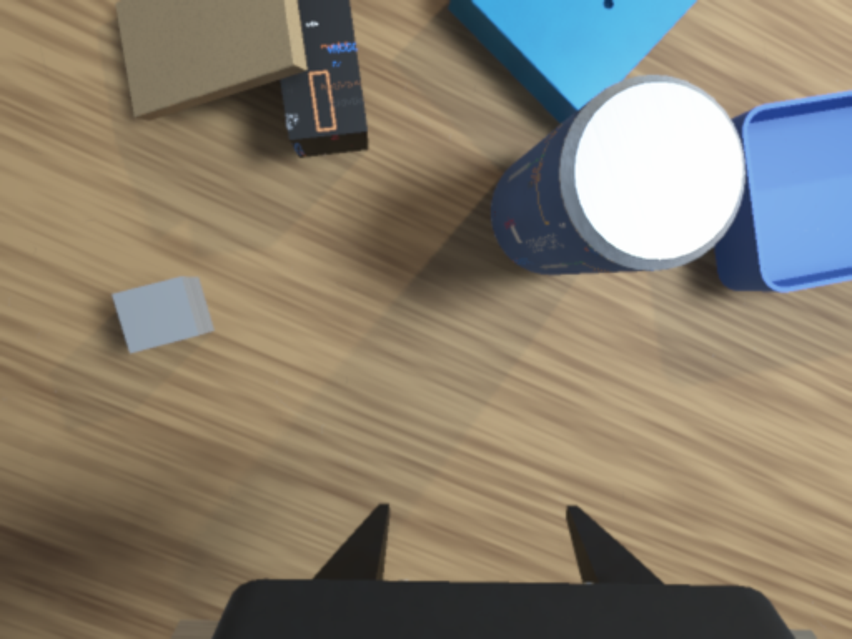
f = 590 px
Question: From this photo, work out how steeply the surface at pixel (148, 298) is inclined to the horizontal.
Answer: 0°

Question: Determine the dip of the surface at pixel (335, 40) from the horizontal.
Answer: 0°

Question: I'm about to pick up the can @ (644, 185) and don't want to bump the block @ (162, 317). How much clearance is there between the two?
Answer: 154 millimeters

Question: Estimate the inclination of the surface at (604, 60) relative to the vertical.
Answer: 90°

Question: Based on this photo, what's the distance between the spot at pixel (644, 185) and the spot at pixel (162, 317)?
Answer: 215 millimeters

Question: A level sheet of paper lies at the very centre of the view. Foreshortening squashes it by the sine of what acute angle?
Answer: 83°

